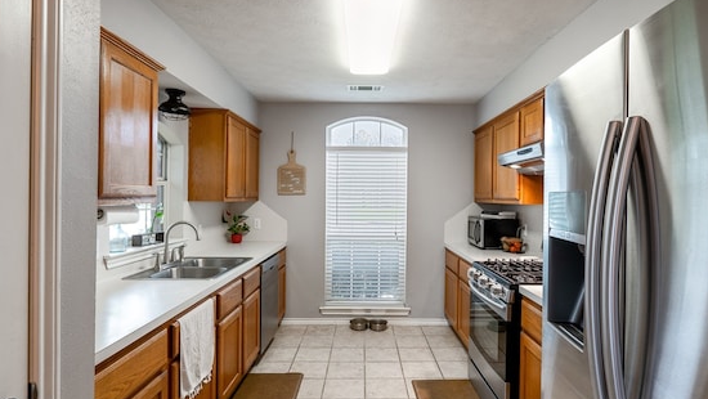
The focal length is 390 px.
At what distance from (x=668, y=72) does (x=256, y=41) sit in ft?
7.94

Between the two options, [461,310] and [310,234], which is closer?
[461,310]

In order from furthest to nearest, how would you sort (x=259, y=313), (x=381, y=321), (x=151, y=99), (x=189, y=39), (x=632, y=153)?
(x=381, y=321) → (x=259, y=313) → (x=189, y=39) → (x=151, y=99) → (x=632, y=153)

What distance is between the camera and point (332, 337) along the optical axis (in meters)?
3.92

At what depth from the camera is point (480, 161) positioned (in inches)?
158

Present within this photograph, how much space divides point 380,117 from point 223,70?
1776mm

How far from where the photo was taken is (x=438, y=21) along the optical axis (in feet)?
7.40

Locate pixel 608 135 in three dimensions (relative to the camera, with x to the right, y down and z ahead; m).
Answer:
(0.58, -0.14, 0.86)

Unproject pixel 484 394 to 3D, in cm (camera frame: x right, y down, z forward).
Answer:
(87, 130, 257)

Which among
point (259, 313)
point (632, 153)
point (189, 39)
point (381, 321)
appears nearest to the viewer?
point (632, 153)

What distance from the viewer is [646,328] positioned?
2.48ft

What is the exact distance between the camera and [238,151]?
3646 mm

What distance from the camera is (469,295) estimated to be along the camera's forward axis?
10.7ft

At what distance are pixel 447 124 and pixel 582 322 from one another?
3422mm

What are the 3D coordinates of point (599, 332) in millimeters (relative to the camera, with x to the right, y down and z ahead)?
(535, 290, 829)

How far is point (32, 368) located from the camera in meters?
0.92

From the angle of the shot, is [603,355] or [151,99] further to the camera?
[151,99]

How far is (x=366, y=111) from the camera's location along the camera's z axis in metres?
4.33

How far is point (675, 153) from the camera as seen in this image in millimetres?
714

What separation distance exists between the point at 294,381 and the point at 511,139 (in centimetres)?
255

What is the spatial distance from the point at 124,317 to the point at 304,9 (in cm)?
175

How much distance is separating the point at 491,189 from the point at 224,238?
2739mm
